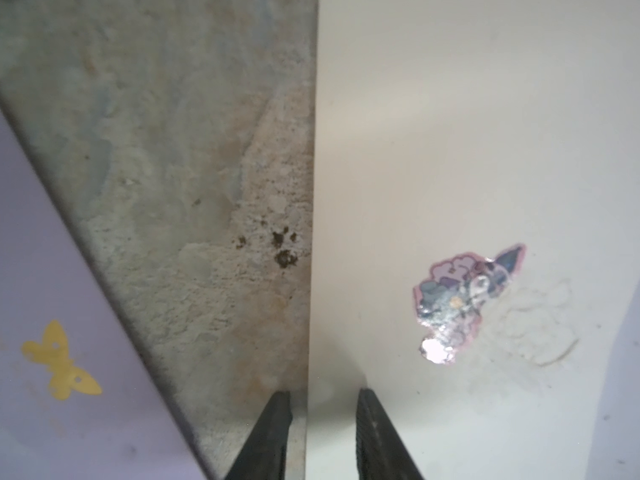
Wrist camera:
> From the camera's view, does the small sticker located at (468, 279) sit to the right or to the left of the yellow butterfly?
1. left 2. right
2
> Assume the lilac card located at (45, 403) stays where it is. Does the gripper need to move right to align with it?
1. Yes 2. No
2
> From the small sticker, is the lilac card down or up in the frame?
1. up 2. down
2
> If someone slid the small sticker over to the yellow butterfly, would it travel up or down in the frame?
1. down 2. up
1
